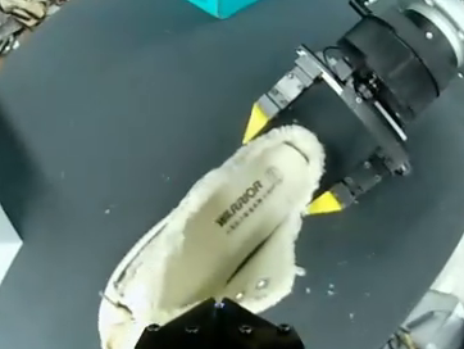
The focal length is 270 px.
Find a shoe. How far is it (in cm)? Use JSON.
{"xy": [249, 232], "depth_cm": 23.3}
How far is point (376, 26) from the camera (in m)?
0.133
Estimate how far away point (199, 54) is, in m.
0.277
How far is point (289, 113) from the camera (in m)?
0.265
